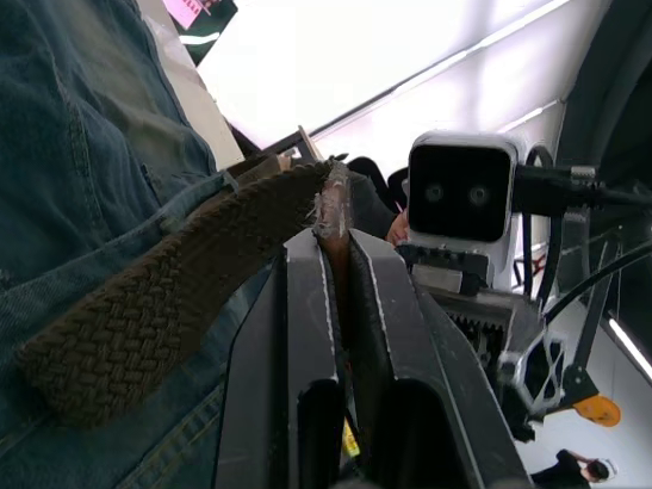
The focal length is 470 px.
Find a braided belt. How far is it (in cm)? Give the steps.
Location: (171, 307)
Edge pixels: (156, 244), (214, 319)
Size in the image = √((214 - 156)² + (319 - 244)²) = 95 px
Physical size ≈ 3.3 cm
Depth = focal length × physical size / size in the image = 470 × 3.3 / 95 = 16.3 cm
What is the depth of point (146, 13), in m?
0.56
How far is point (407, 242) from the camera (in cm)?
21.2
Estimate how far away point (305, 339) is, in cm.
6.5
